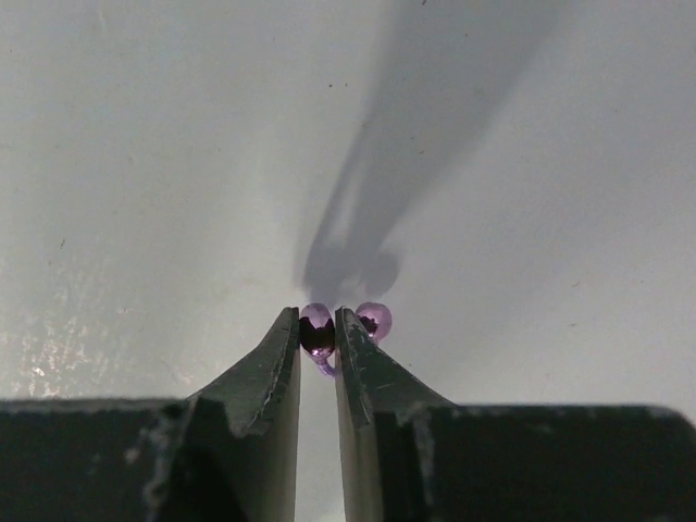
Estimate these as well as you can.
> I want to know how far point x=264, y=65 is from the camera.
0.122 m
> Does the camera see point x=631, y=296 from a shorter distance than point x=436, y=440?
No
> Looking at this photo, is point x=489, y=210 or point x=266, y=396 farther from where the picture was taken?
Point x=489, y=210
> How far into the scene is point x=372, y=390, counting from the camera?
0.081 m
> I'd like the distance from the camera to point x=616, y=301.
0.180 m
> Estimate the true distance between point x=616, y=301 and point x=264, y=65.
0.150 m
